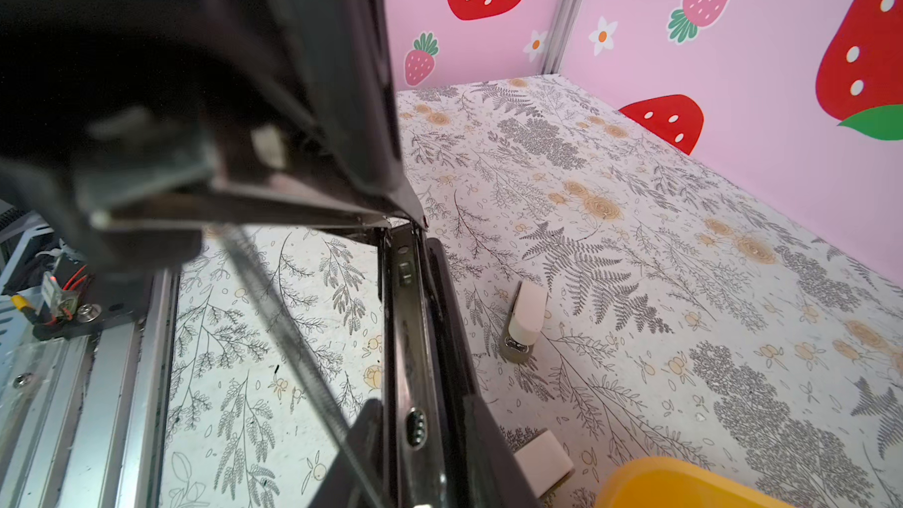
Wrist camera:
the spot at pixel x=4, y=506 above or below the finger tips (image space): below
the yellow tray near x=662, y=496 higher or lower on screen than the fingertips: lower
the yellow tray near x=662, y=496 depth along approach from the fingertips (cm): 3.8
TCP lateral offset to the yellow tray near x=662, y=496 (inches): right: 5.2
